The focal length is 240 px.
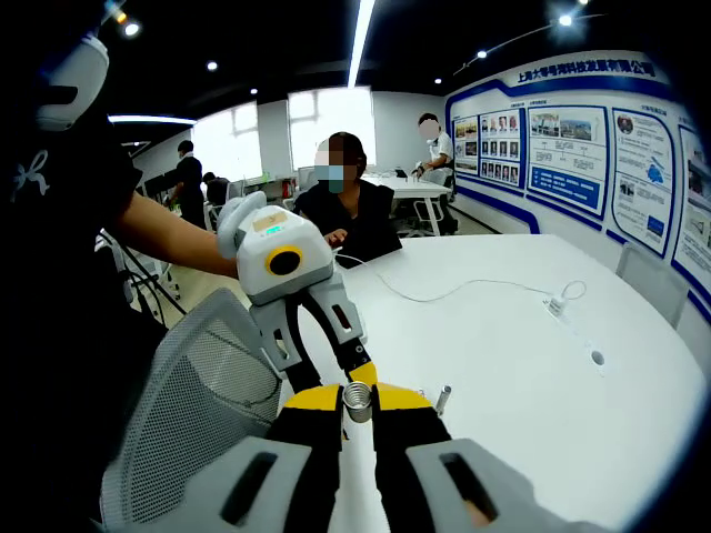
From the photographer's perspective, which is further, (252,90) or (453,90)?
(453,90)

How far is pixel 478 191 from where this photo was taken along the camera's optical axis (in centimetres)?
338.4

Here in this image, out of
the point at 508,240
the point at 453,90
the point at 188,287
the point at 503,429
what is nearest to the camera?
the point at 503,429

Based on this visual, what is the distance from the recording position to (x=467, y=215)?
3987 millimetres

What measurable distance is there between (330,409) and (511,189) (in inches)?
133.86

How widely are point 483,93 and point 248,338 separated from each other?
13.292 ft

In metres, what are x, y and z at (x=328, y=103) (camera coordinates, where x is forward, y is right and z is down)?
(3.639, -0.609, -3.340)

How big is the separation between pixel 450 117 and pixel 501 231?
8.409 ft

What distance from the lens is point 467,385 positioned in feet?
0.975

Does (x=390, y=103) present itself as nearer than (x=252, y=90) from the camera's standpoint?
No

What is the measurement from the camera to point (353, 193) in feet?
2.868

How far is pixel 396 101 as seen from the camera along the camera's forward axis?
11.957 ft

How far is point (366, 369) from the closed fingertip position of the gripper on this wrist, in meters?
0.042

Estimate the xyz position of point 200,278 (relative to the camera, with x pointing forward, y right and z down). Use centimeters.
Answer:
(237.9, -193.1, 3.2)

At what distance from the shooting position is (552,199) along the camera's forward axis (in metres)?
1.798

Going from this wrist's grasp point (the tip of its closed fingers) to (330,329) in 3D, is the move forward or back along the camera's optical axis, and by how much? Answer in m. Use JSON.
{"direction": "forward", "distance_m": 0.057}

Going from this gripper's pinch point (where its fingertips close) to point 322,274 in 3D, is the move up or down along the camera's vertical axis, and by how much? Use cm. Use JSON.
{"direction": "up", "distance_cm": 6.2}

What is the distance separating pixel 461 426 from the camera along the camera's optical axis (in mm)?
239

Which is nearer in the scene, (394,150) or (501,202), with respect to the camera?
(501,202)

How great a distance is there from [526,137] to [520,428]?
307.8 centimetres

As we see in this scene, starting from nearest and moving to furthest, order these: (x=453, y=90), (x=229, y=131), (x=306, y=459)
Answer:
1. (x=306, y=459)
2. (x=453, y=90)
3. (x=229, y=131)

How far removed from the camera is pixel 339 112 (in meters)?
3.736

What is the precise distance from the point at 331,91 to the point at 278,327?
4.961m

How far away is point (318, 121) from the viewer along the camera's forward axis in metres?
3.793

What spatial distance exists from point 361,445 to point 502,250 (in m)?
0.769

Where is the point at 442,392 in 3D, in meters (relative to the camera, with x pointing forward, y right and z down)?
(0.241, 0.098, 0.139)

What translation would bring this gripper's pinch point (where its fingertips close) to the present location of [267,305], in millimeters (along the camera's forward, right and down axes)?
(59, -81, -36)
